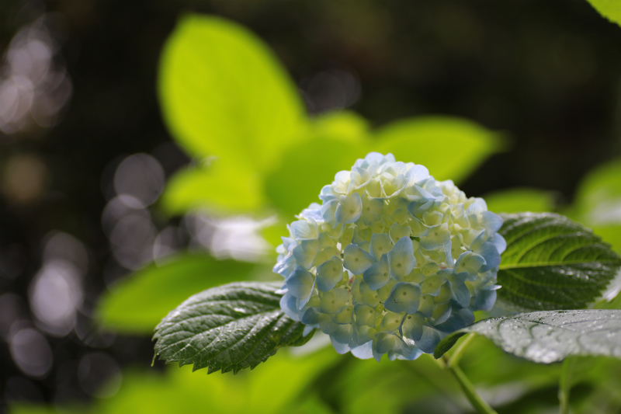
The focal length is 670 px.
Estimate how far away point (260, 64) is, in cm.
48.7
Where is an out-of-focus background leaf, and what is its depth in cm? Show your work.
Location: (166, 290)
Edges: (98, 316), (258, 265)
Apparent size = sqrt((258 - 98)^2 + (316 - 265)^2) = 168 px
Physical size: about 11.5 cm
Distance from the camera = focal length * physical size / apparent size = 670 * 11.5 / 168 = 45.9 cm
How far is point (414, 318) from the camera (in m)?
0.271
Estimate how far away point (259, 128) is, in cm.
49.3
